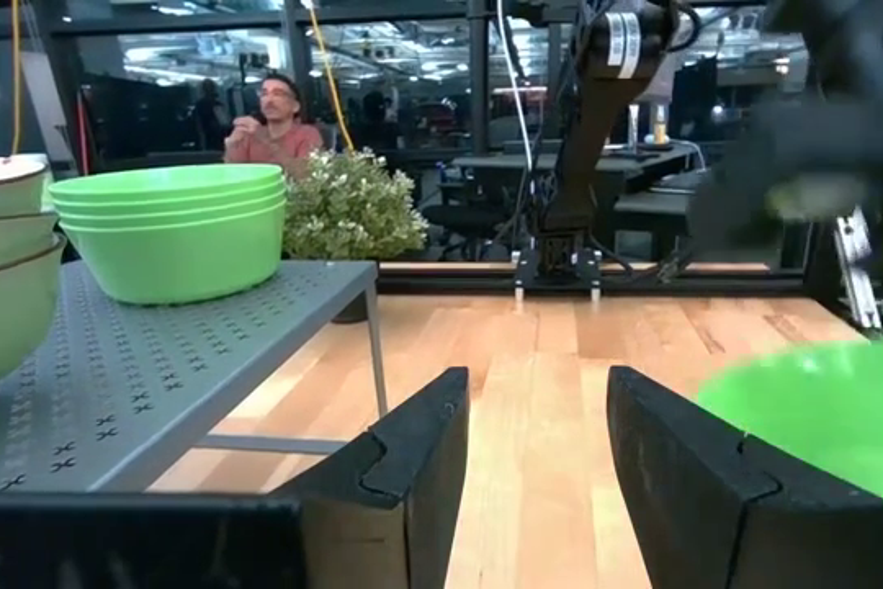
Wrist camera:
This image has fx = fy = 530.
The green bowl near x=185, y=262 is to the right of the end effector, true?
nope

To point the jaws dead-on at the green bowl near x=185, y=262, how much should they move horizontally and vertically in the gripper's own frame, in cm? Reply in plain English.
To line the gripper up with the green bowl near x=185, y=262 in its own frame, it should move 17 centimeters left and 2 centimeters down.

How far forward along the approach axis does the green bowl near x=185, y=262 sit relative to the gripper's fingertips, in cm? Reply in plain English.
The axial distance from the jaws to the green bowl near x=185, y=262 is 17 centimeters.

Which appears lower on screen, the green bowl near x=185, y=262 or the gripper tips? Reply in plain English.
In the camera image, the gripper tips appear lower than the green bowl near x=185, y=262.

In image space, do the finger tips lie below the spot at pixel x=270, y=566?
Nope.

